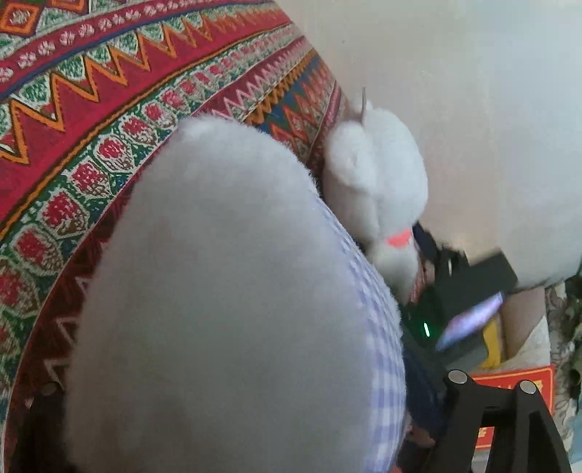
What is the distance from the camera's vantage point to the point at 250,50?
0.23 meters

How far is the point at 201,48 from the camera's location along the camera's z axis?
0.562 ft

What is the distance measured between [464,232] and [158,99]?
0.88m

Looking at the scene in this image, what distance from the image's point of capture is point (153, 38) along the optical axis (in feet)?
0.43

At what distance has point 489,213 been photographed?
0.67 m

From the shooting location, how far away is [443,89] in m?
0.46

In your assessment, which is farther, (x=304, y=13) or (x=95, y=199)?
(x=304, y=13)

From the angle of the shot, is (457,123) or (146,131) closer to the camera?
(146,131)

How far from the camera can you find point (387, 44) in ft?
1.37

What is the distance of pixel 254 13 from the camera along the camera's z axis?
265mm

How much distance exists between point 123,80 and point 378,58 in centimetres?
52.0

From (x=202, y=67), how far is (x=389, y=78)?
1.525 ft

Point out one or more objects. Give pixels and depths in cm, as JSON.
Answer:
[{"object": "patterned red cloth", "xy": [91, 91], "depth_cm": 9.6}]

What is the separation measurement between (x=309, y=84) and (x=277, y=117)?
150 mm

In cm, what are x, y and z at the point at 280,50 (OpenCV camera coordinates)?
(-1.5, -25.7, 29.3)

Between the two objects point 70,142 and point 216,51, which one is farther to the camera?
point 216,51

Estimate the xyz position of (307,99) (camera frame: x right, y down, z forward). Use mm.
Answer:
(21, -190, 320)

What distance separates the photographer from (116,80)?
0.358 ft
